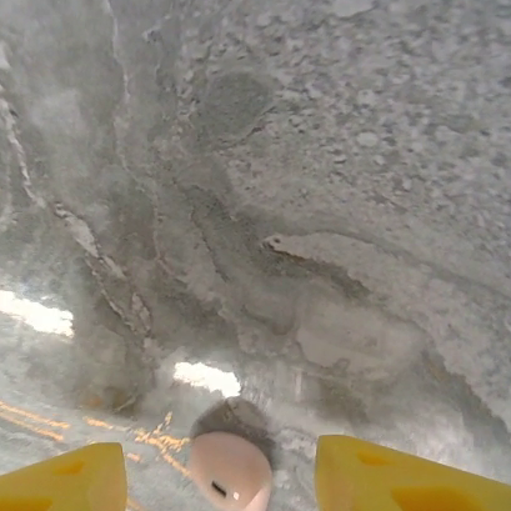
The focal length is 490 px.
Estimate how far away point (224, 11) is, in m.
0.076
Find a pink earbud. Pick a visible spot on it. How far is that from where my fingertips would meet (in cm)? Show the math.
Where the fingertips would meet: pixel (219, 461), depth ≈ 9.3 cm
Pink earbud: pixel (230, 470), depth ≈ 10.2 cm
Forward = object depth - fingertip depth = 10.2 - 9.3 = 0.9 cm
Right of the fingertips ≈ 0.2 cm
Down from the fingertips ≈ 0.5 cm
Straight-line distance = √(forward² + right² + down²) = √(0.9² + 0.2² + 0.5²) = 1.0 cm
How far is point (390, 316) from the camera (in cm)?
9.4
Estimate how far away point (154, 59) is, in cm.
7.9
